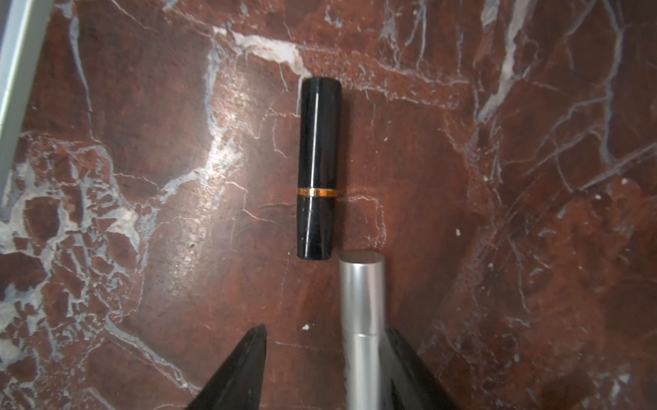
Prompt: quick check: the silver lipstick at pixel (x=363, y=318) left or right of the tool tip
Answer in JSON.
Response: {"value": "right"}

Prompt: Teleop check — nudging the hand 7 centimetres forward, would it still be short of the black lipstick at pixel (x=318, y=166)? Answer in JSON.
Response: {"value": false}

